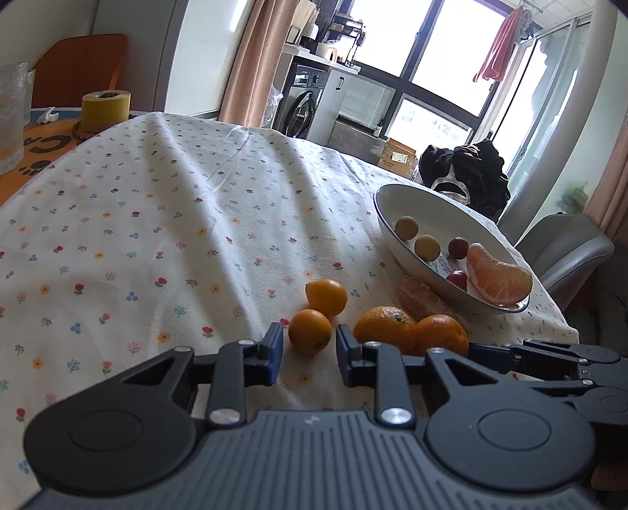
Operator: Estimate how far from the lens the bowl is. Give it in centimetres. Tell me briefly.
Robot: Estimated at 35.0 centimetres.
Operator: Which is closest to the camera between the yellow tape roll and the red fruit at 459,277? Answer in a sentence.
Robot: The red fruit is nearer the lens.
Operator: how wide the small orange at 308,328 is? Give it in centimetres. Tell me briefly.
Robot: Something like 2.5 centimetres.
